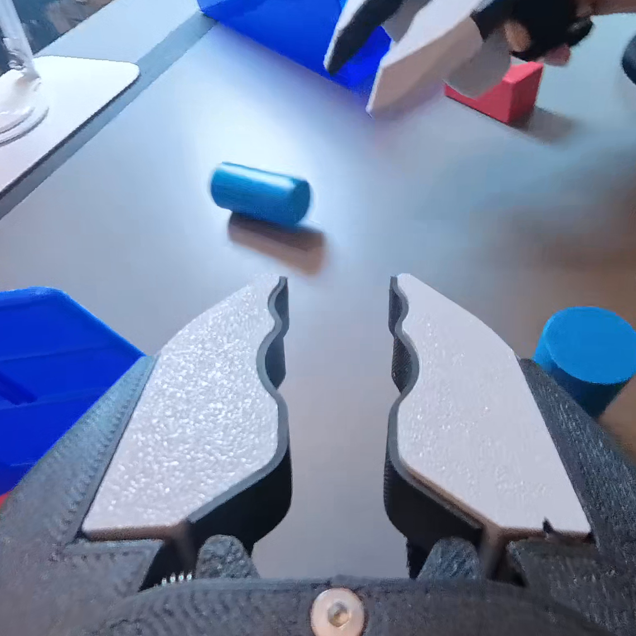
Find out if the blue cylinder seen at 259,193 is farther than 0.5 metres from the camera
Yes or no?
no

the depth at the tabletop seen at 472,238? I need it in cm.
25.3

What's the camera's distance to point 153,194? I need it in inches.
13.0

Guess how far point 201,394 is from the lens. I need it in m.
0.086

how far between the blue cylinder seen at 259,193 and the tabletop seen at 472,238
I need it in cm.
12.7

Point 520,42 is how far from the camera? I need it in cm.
19.3

